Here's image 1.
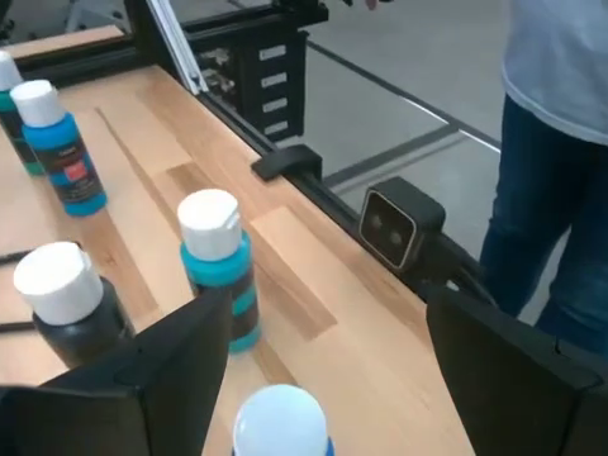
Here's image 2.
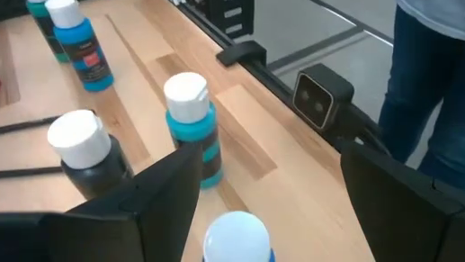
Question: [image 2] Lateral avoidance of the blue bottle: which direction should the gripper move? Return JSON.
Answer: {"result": "right"}

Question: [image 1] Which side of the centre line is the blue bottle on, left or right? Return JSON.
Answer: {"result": "left"}

